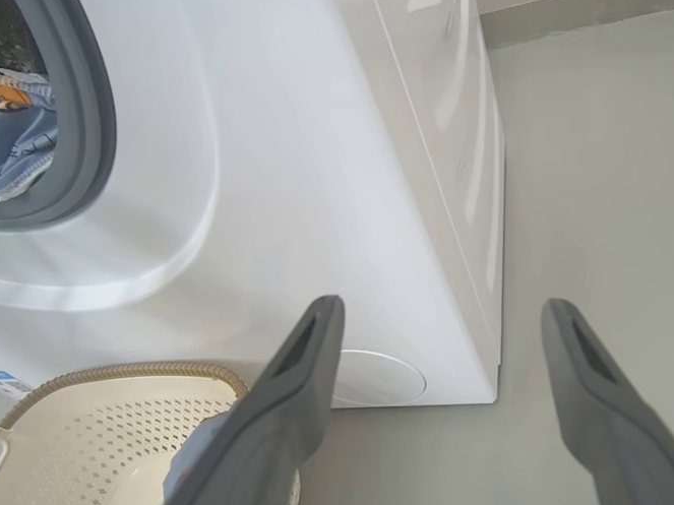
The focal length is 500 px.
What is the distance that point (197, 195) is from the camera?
322 millimetres

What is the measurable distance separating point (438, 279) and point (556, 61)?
0.659m

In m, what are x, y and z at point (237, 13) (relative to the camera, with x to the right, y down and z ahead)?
(-0.041, -0.100, 0.213)

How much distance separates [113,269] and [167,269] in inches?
2.31

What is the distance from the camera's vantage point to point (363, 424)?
498mm

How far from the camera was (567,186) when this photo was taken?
0.584 meters

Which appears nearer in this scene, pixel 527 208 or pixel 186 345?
pixel 186 345

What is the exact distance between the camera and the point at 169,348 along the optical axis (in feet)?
1.521

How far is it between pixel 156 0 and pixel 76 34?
5.4 cm

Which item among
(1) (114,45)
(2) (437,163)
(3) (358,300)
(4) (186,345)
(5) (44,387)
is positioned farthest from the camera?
(5) (44,387)

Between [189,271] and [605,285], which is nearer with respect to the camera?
[189,271]

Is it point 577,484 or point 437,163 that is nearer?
point 437,163

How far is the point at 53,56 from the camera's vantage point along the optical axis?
27.3 centimetres

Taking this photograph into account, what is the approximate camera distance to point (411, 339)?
374 millimetres

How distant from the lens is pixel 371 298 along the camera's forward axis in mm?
343

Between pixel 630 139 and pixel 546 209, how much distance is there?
6.38 inches

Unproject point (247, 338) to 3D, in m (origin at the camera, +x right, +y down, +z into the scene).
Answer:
(-0.070, 0.070, 0.425)

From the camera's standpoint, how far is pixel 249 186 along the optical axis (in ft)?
0.949

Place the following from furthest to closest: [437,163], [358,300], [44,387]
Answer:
[44,387], [358,300], [437,163]

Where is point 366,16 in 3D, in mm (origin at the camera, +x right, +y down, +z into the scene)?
(13, -109, 226)

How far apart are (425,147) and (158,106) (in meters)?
0.149

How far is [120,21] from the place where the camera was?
0.252 metres

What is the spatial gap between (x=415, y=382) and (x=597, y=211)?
11.98 inches
